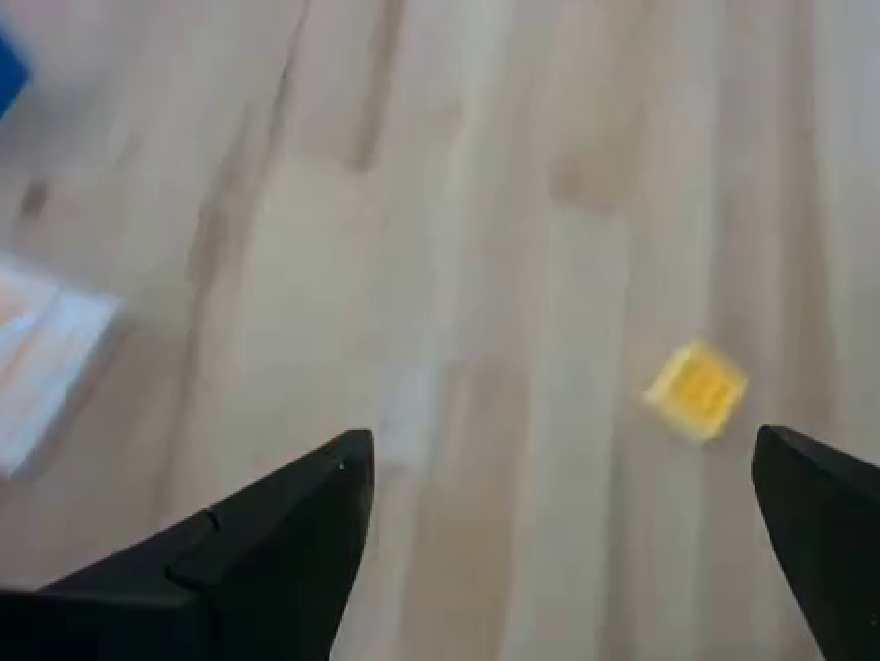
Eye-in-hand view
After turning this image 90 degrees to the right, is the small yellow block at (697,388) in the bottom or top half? bottom
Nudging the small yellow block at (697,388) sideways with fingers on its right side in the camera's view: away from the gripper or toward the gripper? toward the gripper
